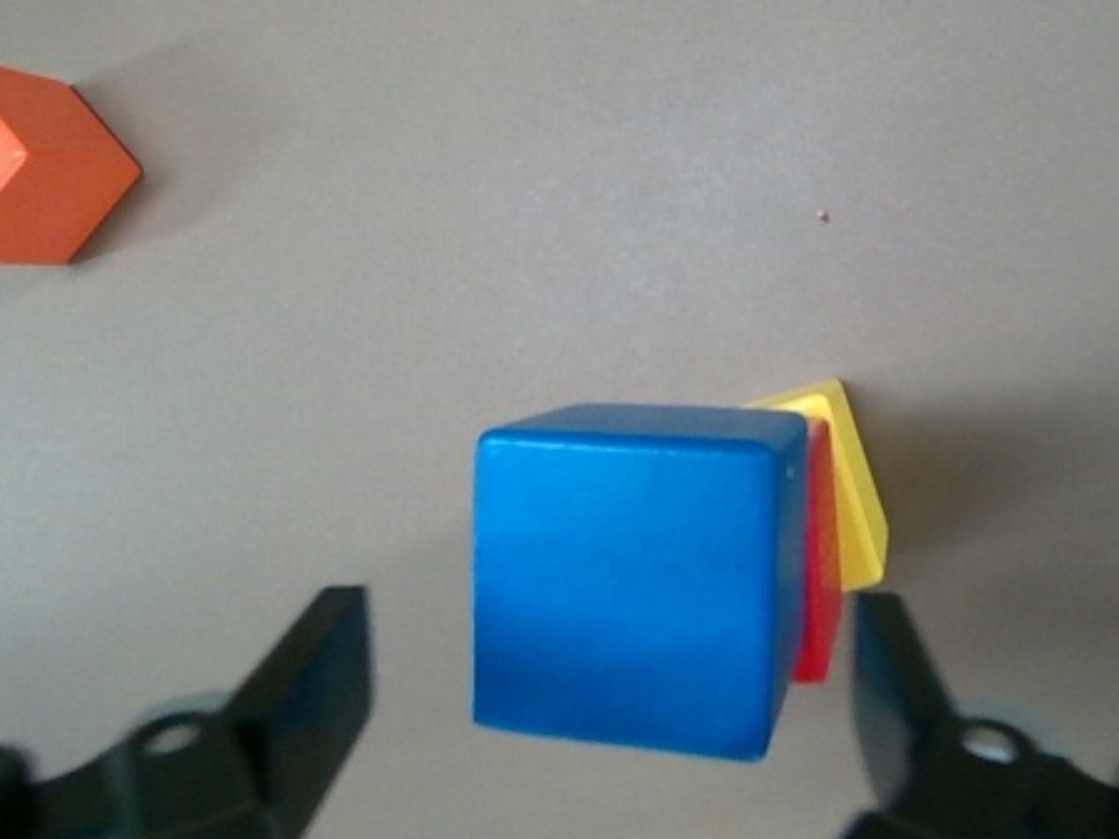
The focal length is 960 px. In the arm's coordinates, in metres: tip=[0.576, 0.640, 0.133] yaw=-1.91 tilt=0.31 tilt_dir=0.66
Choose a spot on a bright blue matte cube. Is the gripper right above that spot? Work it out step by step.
Bright blue matte cube: at (636, 529)
Going straight down, the gripper lands at: (620, 629)
Gap right in the image ≈ 0.011 m
Gap up in the image ≈ 0.022 m
Image right, in the arm's axes = (cos(yaw), sin(yaw)) = (cos(-1.91), sin(-1.91)) = (-0.333, -0.943)
Image up, in the arm's axes = (-sin(yaw), cos(yaw)) = (0.943, -0.333)
Move = gap right * image right + gap up * image up = 0.011 * (-0.333, -0.943) + 0.022 * (0.943, -0.333) = (0.017, -0.018) m
New position = tip + move = (0.576, 0.640) + (0.017, -0.018) = (0.593, 0.622) m
Length of the move = sqrt(0.017^2 + (-0.018)^2) = 0.025 m
Lined up (within 0.02 m)? 0.025 >= 0.02, so no
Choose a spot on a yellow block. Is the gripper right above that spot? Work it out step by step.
Yellow block: at (862, 537)
Going straight down, the gripper lands at: (620, 629)
Gap right in the image ≈ 0.035 m
Gap up in the image ≈ -0.001 m
Image right, in the arm's axes = (cos(yaw), sin(yaw)) = (cos(-1.91), sin(-1.91)) = (-0.333, -0.943)
Image up, in the arm's axes = (-sin(yaw), cos(yaw)) = (0.943, -0.333)
Move = gap right * image right + gap up * image up = 0.035 * (-0.333, -0.943) + (-0.001) * (0.943, -0.333) = (-0.013, -0.033) m
New position = tip + move = (0.576, 0.640) + (-0.013, -0.033) = (0.563, 0.607) m
Length of the move = sqrt((-0.013)^2 + (-0.033)^2) = 0.035 m
Lined up (within 0.02 m)? 0.035 >= 0.02, so no
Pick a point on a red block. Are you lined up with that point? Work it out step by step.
Red block: at (1, 165)
Going straight down, the gripper lands at: (620, 629)
Gap right in the image ≈ -0.238 m
Gap up in the image ≈ 0.108 m
Image right, in the arm's axes = (cos(yaw), sin(yaw)) = (cos(-1.91), sin(-1.91)) = (-0.333, -0.943)
Image up, in the arm's axes = (-sin(yaw), cos(yaw)) = (0.943, -0.333)
Move = gap right * image right + gap up * image up = -0.238 * (-0.333, -0.943) + 0.108 * (0.943, -0.333) = (0.181, 0.188) m
New position = tip + move = (0.576, 0.640) + (0.181, 0.188) = (0.757, 0.828) m
Length of the move = sqrt(0.181^2 + 0.188^2) = 0.261 m
Lined up (within 0.02 m)? 0.261 >= 0.02, so no
